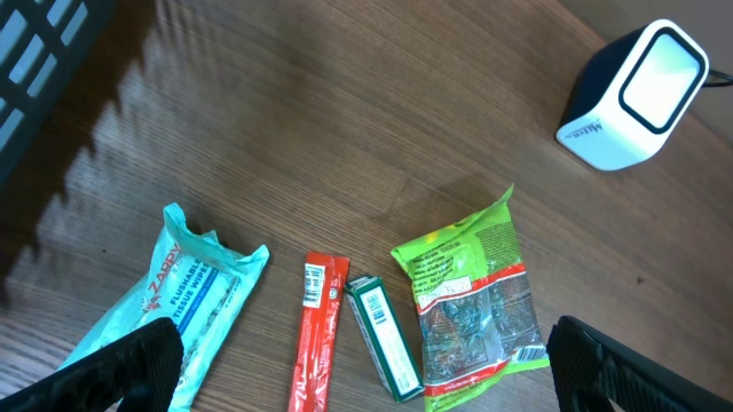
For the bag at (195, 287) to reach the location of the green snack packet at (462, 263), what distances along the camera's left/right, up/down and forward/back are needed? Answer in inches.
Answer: right 7.5 inches, up 0.3 inches, forward 2.4 inches
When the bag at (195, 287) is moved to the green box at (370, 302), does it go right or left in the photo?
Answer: right
